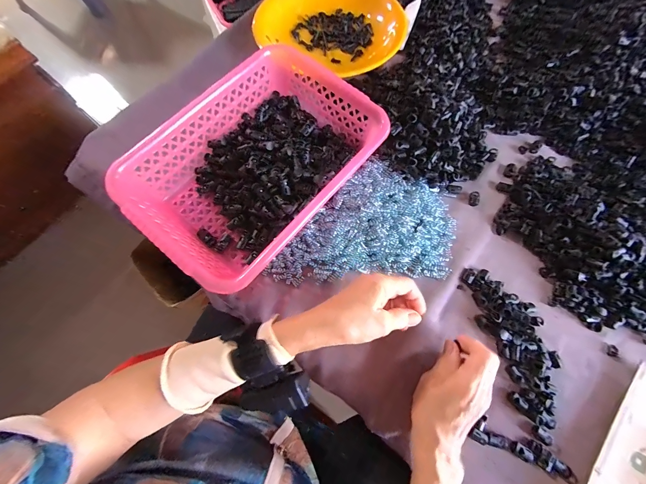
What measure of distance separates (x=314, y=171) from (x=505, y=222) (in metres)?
0.272

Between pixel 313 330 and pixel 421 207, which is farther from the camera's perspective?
pixel 421 207

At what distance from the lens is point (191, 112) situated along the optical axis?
350 millimetres

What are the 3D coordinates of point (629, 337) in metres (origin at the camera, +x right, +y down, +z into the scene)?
(0.394, 0.123, 0.355)

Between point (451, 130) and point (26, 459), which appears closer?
point (26, 459)

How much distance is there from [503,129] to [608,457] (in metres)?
0.439

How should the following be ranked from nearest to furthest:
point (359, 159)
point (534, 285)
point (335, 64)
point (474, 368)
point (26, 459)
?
point (26, 459), point (474, 368), point (359, 159), point (534, 285), point (335, 64)

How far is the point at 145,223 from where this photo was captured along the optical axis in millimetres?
304

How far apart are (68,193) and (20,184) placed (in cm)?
14.6

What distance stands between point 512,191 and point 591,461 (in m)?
0.333

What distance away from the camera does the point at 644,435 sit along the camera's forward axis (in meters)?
0.313

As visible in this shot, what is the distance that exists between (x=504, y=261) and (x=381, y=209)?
0.615ft

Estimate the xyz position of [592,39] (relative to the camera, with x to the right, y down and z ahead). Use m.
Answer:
(0.426, -0.321, 0.439)

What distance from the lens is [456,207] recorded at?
398 millimetres

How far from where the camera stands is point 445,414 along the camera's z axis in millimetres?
272

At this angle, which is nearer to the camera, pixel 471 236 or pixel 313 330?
pixel 313 330

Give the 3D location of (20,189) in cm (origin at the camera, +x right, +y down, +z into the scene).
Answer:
(-94.2, -16.5, 86.5)

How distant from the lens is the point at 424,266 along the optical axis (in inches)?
14.50

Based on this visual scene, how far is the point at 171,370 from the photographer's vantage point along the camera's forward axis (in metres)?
0.249

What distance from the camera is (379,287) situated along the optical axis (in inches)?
10.80

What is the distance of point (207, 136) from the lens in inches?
15.35

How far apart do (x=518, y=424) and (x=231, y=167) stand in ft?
1.565

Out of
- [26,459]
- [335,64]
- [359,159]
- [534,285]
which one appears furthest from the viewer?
[335,64]
